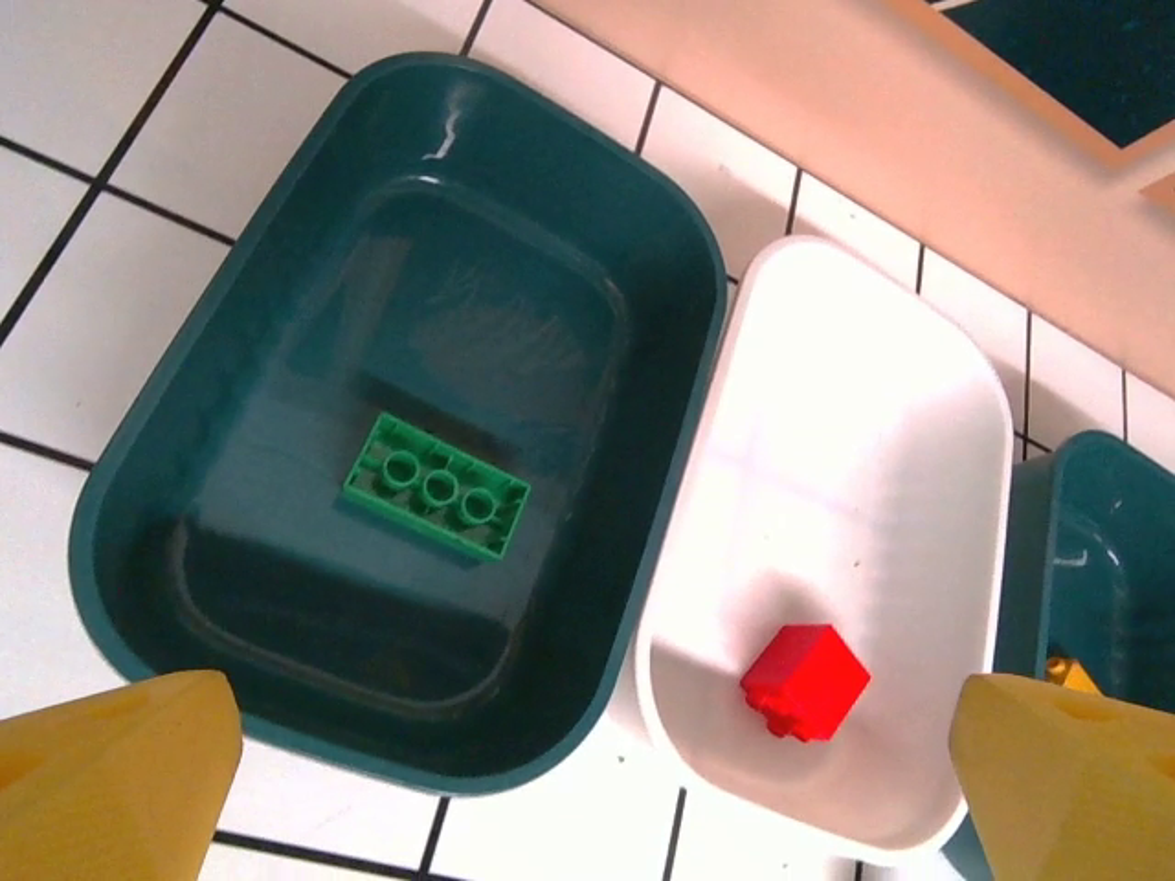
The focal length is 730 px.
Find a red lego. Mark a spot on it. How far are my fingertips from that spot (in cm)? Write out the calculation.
Where the fingertips would meet: at (594, 709), depth ~ 9.4 cm
Red lego: at (805, 680), depth ~ 30.6 cm
Forward = object depth - fingertip depth = 30.6 - 9.4 = 21.2 cm
Right of the fingertips ~ 9.2 cm
Down from the fingertips ~ 6.5 cm
Distance = sqrt(forward**2 + right**2 + down**2) = sqrt(21.2**2 + 9.2**2 + 6.5**2) = 24.0 cm
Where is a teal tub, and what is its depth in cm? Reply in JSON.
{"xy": [463, 267], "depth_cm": 32.0}
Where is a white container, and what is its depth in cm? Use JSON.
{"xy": [841, 500], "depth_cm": 37.9}
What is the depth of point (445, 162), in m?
0.310
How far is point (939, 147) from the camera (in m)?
0.397
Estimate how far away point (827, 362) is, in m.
0.389
